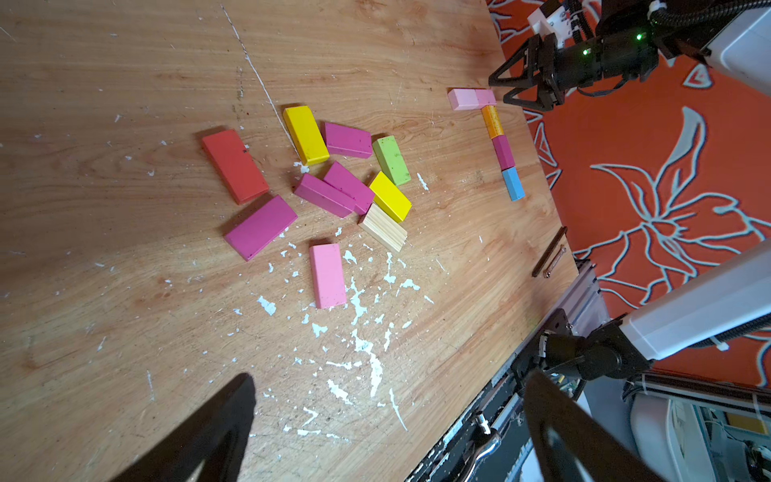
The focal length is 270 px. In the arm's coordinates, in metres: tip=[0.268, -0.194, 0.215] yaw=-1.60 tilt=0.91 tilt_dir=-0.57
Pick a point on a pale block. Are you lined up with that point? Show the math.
Pale block: pixel (384, 228)
Where the gripper would land if it went straight down: (273, 341)
Offset right in the image ≈ 0.108 m
Offset up in the image ≈ 0.115 m
Image right, in the arm's axes = (cos(yaw), sin(yaw)) = (cos(-1.60), sin(-1.60)) = (-0.029, -1.000)
Image up, in the arm's axes = (-sin(yaw), cos(yaw)) = (1.000, -0.029)
Move = offset right × image right + offset up × image up = 0.108 × (-0.029, -1.000) + 0.115 × (1.000, -0.029) = (0.112, -0.111) m
Target = tip + move = (0.268, -0.194) + (0.112, -0.111) = (0.380, -0.305) m
Length of the move = √(0.112² + (-0.111)²) = 0.158 m
Lined up (within 0.02 m)? 0.158 ≥ 0.02, so no
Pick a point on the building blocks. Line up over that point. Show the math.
Building blocks: pixel (325, 195)
Where the gripper would land if it went straight down: (273, 341)
Offset right in the image ≈ 0.030 m
Offset up in the image ≈ 0.133 m
Image right, in the arm's axes = (cos(yaw), sin(yaw)) = (cos(-1.60), sin(-1.60)) = (-0.029, -1.000)
Image up, in the arm's axes = (-sin(yaw), cos(yaw)) = (1.000, -0.029)
Move = offset right × image right + offset up × image up = 0.030 × (-0.029, -1.000) + 0.133 × (1.000, -0.029) = (0.132, -0.034) m
Target = tip + move = (0.268, -0.194) + (0.132, -0.034) = (0.400, -0.228) m
Length of the move = √(0.132² + (-0.034)²) = 0.136 m
Lined up before moving (within 0.02 m)? 0.136 ≥ 0.02, so no
